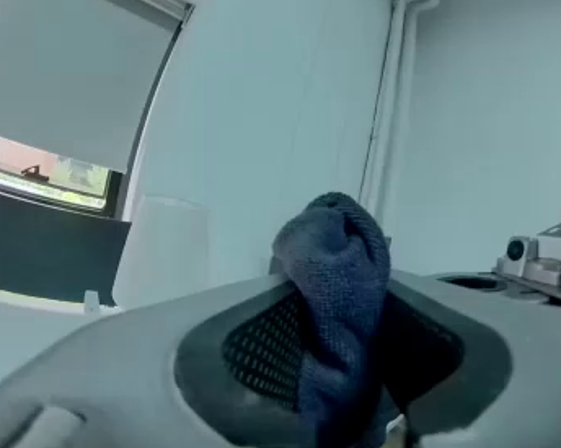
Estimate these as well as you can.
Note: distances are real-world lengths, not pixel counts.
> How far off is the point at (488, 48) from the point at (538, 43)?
325mm
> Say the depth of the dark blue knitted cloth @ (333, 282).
87mm
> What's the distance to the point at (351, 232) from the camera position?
96mm
